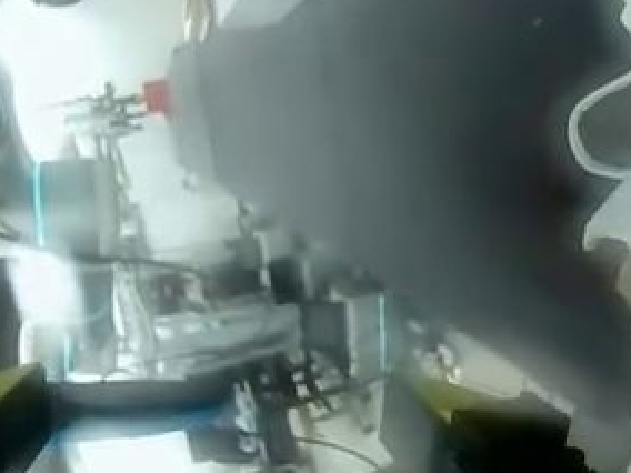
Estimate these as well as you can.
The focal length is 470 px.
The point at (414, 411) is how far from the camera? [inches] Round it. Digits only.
4

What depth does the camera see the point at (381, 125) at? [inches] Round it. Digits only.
20

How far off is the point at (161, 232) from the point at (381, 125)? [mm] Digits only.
4066

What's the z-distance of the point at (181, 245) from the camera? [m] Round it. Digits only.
4.34

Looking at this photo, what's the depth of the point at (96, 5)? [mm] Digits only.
3910

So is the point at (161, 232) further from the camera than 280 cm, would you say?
Yes

